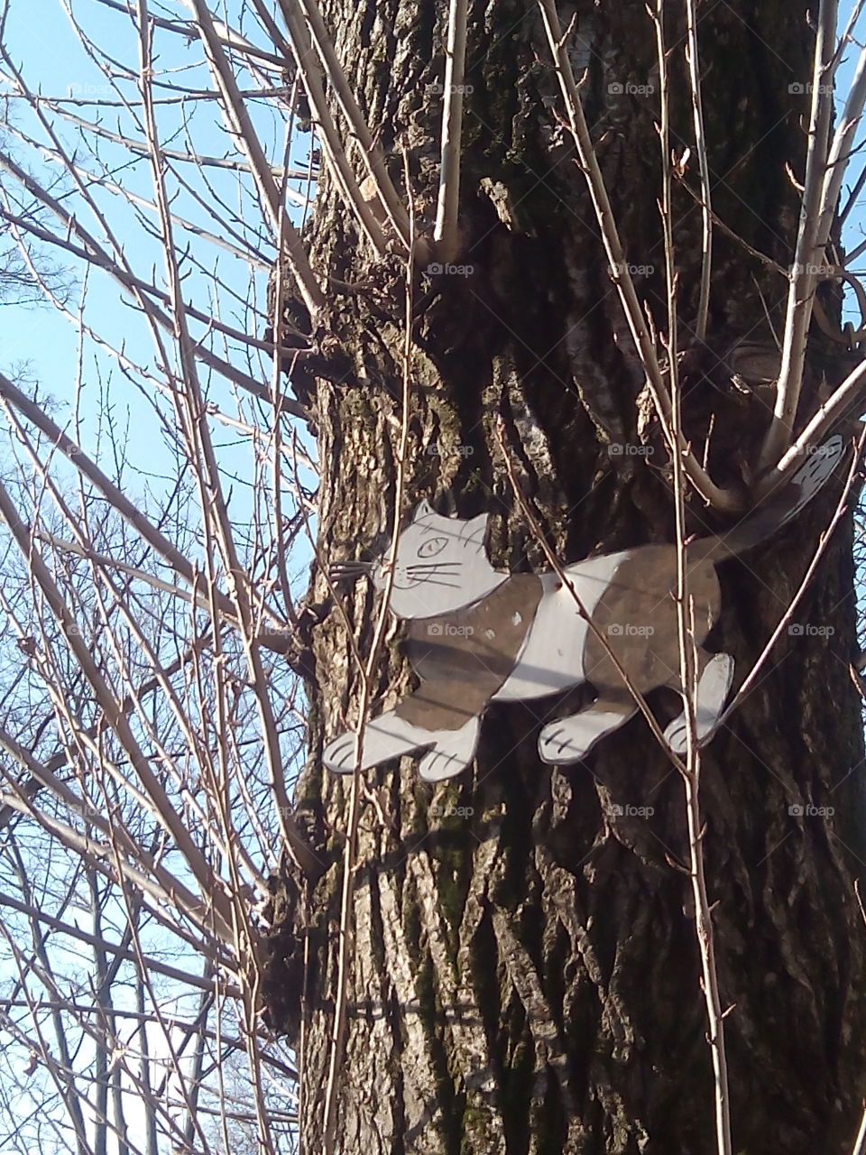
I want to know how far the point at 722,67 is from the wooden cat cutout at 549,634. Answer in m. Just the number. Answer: 0.69
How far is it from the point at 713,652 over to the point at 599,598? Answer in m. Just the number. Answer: 0.13
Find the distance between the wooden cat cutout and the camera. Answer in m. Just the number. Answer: 1.68
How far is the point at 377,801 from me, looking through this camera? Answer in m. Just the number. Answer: 1.67
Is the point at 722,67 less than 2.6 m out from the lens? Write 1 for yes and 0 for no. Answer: 1
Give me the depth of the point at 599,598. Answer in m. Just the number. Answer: 1.66
